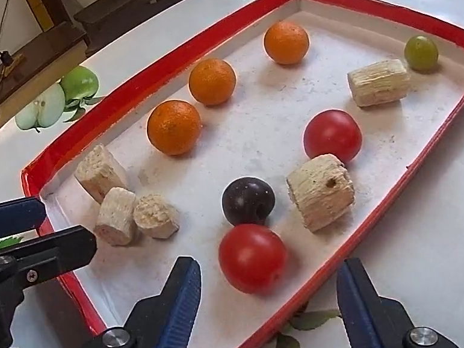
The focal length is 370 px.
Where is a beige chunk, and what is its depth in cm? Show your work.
Pixel: (321, 187)
Edge pixels: (307, 161), (336, 219)
Span in the image = √((336 - 307)² + (219 - 161)²) = 65 px
True span ≈ 3.1 cm
Depth = focal length × true span / span in the image = 370 × 3.1 / 65 = 17.6 cm
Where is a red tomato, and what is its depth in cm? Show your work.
Pixel: (251, 250)
Edge pixels: (218, 249), (283, 267)
Span in the image = √((283 - 218)² + (267 - 249)²) = 67 px
True span ≈ 3.1 cm
Depth = focal length × true span / span in the image = 370 × 3.1 / 67 = 17.1 cm
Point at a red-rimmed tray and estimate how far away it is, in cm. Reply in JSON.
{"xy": [251, 135], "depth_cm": 24.4}
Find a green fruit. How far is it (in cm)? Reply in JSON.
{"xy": [422, 54], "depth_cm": 23.8}
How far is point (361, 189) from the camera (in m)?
0.201
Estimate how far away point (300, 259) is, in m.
0.182
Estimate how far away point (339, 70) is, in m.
0.269
